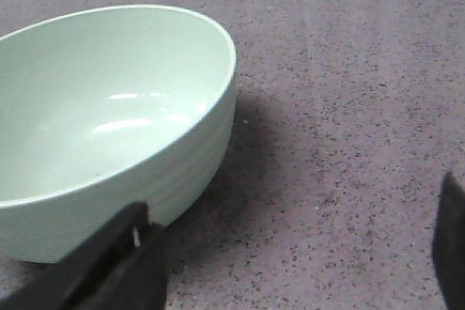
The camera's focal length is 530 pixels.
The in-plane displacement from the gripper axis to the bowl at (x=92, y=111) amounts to 152 millimeters to the left and 85 millimeters down.
